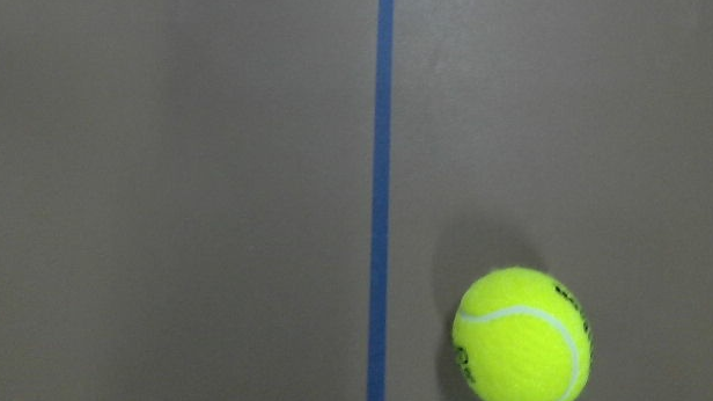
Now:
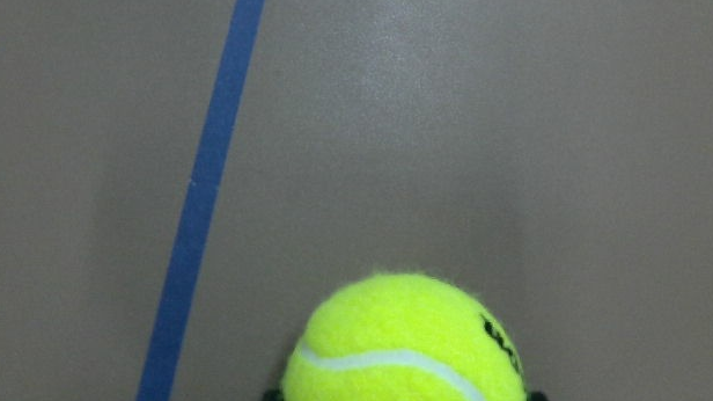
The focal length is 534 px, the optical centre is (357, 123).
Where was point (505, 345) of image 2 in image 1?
[571, 297]
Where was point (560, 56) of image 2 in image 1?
[577, 116]
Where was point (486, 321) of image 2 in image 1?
[559, 286]
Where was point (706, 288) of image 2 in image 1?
[699, 246]
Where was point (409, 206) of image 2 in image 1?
[501, 228]
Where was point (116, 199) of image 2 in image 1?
[335, 254]
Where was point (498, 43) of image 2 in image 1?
[535, 116]
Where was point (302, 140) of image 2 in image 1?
[430, 201]
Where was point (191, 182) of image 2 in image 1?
[373, 237]
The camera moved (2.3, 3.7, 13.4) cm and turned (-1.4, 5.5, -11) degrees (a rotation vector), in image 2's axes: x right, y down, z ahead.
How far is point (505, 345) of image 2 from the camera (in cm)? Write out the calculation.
Same point in image 1: (571, 297)
Lens distortion: small
Without the rotation = (571, 297) rotated by (1.4, -5.5, 11) degrees = (478, 309)
Shift in y = 309 − 345 = -36 px
Pixels from centre = 309 − 123 = 186 px
Depth = (focal length × move down − pixels from centre × move ahead) ÷ shift = (534 × 3.7 − 186 × 13.4) ÷ (-36) = (1975.8 − 2492.4) ÷ (-36) = -516.6 ÷ (-36) = 14.4 cm
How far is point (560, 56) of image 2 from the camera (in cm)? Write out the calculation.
Same point in image 1: (577, 116)
Lens distortion: small
Without the rotation = (577, 116) rotated by (1.4, -5.5, 11) degrees = (518, 139)
Shift in y = 139 − 56 = 83 px
Pixels from centre = 139 − 123 = 16 px
Depth = (focal length × move down − pixels from centre × move ahead) ÷ shift = (534 × 3.7 − 16 × 13.4) ÷ 83 = (1975.8 − 214.4) ÷ 83 = 1761.4 ÷ 83 = 21.2 cm
